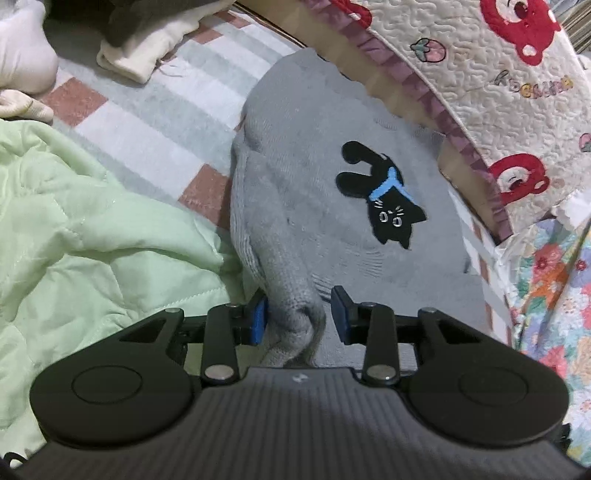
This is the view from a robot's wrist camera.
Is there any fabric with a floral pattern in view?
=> Yes, there is a colorful floral fabric at the right side of the photo.
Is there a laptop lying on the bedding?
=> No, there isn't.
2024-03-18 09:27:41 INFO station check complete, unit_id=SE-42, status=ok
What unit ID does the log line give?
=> The unit ID in the log line is SE-42.
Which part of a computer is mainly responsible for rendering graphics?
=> The GPU (graphics processing unit).
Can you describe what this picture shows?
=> A black two-fingered gripper is over a grey knit garment with a black cat design, lying on checked fabric among a light green quilt, a bear-print quilted cover and other fabrics.
How far does the light green quilt at pixel (74, 229) lie from the point of view of this shot (mm)?
=> 122 millimetres
what is distance of the grey knit sweater at pixel (314, 192) to the camera
Use mm.
=> 317 millimetres
